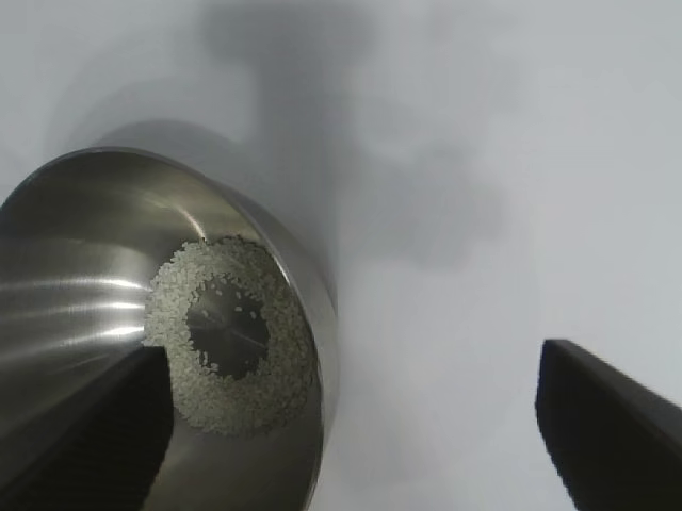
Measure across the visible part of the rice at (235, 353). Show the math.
True size ≈ 12.3 cm
Endpoints: (182, 245), (272, 428)
Size in pixels = √((272 - 182)² + (428 - 245)²) = 204 px
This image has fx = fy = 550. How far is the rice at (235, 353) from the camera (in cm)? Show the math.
Depth = focal length · true size / size in pixels = 550 · 12.3 / 204 = 33.2 cm
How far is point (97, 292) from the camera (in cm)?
32.7
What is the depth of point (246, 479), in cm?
30.1
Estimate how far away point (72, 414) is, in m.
0.089
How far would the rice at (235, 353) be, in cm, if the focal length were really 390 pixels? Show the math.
Depth = focal length · true size / size in pixels = 390 · 12.3 / 204 = 23.5 cm
